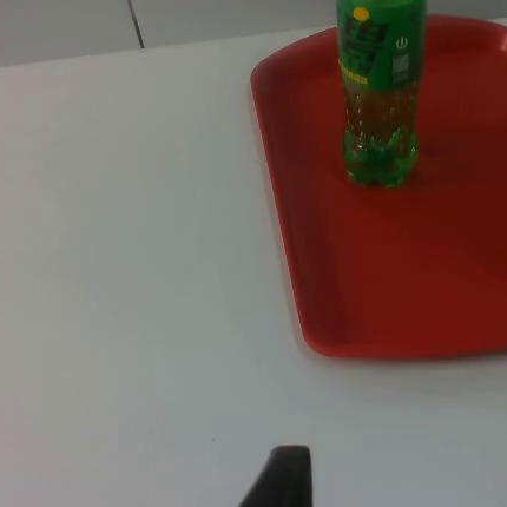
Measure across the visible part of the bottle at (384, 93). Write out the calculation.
Physical span ≈ 5.2 cm
Edges: (344, 93), (417, 93)
Span in pixels = 417 − 344 = 73 px
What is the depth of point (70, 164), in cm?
61.2
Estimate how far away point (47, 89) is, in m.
0.686
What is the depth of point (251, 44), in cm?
72.0
